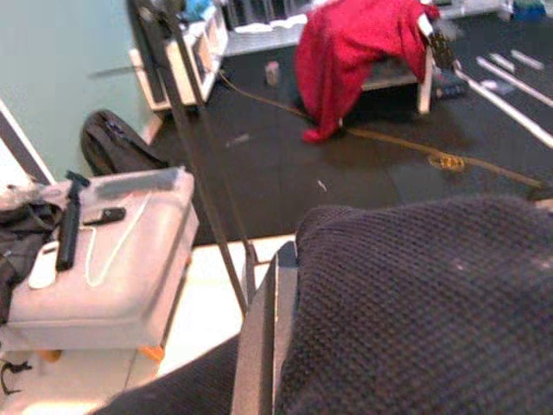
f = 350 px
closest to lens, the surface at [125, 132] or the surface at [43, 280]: surface at [43, 280]
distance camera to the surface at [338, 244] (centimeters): 7.6
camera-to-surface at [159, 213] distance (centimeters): 97.0
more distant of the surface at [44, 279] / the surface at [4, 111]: surface at [4, 111]
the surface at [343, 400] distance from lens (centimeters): 7.1
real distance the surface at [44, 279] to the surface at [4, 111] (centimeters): 65.7
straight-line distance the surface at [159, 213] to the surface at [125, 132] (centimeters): 83.2
